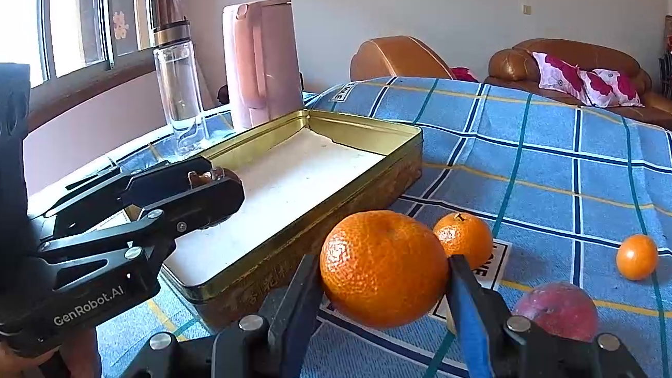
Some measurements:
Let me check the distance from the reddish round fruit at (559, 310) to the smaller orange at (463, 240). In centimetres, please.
Approx. 8.7 centimetres

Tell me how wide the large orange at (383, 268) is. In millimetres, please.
Approx. 44 millimetres

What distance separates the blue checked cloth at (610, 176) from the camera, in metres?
Approx. 0.318 metres

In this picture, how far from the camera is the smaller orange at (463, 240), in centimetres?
Approx. 20.9 centimetres

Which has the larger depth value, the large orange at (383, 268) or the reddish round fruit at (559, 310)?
The reddish round fruit

